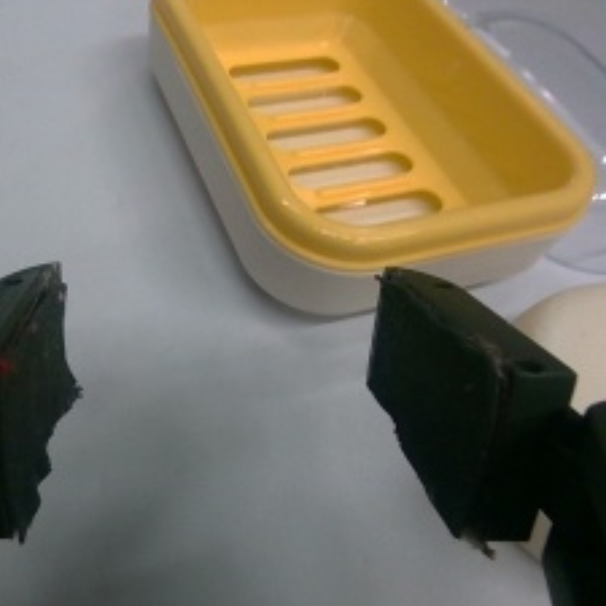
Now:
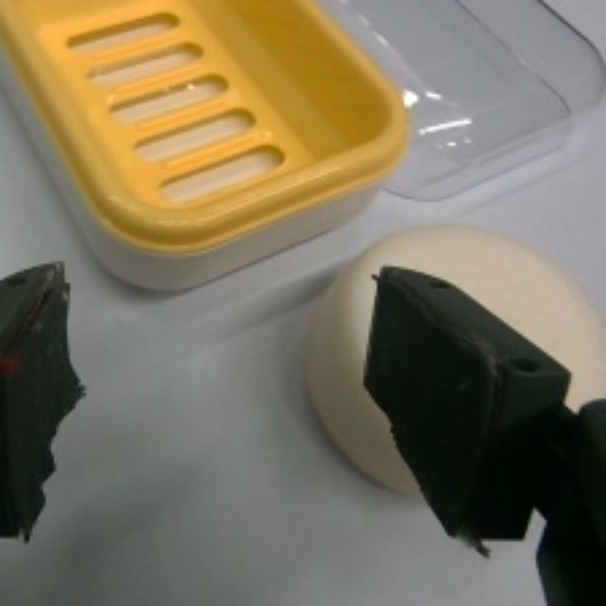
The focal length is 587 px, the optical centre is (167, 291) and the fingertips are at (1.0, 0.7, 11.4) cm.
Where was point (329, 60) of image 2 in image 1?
[504, 110]
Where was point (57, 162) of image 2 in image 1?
[221, 170]
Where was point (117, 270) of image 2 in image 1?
[265, 285]
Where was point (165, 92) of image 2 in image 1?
[321, 129]
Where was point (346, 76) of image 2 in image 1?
[522, 126]
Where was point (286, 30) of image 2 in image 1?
[456, 80]
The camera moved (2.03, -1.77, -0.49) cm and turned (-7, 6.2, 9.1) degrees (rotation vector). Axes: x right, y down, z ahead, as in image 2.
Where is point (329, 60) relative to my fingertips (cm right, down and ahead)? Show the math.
Match in image 1: (504, 110)
Lens distortion: small
With the camera's turn undone = (504, 110) rotated by (7, -6.2, -9.1) degrees = (401, -7)
Shift in x = 401 - 329 = 72 px
Pixels from centre = 401 - 167 = 234 px
Depth = (focal length * move right - pixels from centre * move ahead) / shift = (587 * 2.03 - 234 * (-0.49)) / 72 = (1191.61 - (-114.66)) / 72 = 1306.27 / 72 = 18.1 cm
Right of the camera = (x - centre x) * depth / focal length = (329 - 167) * 18.1 / 587 = 5.0 cm
Down from the camera = (y - centre y) * depth / focal length = (60 - 291) * 18.1 / 587 = -7.1 cm
Offset = (right, down, depth) - fingertips = (5.0, -7.1, 18.1) - (1.0, 0.7, 11.4) = (4.0, -7.8, 6.7) cm
Would the fingertips close on that exact spot? no
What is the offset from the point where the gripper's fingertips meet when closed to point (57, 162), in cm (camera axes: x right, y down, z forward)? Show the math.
Match in image 1: (221, 170)
Lens distortion: small
With the camera's turn undone = (221, 170) rotated by (7, -6.2, -9.1) degrees = (132, 91)
Shift in x = 132 - 57 = 75 px
Pixels from centre = 132 - 167 = -35 px
Depth = (focal length * move right - pixels from centre * move ahead) / shift = (587 * 2.03 - (-35) * (-0.49)) / 75 = (1191.61 - 17.15) / 75 = 1174.46 / 75 = 15.7 cm
Right of the camera = (x - centre x) * depth / focal length = (57 - 167) * 15.7 / 587 = -2.9 cm
Down from the camera = (y - centre y) * depth / focal length = (162 - 291) * 15.7 / 587 = -3.5 cm
Offset = (right, down, depth) - fingertips = (-2.9, -3.5, 15.7) - (1.0, 0.7, 11.4) = (-3.9, -4.2, 4.3) cm
Would the fingertips close on that exact spot? no
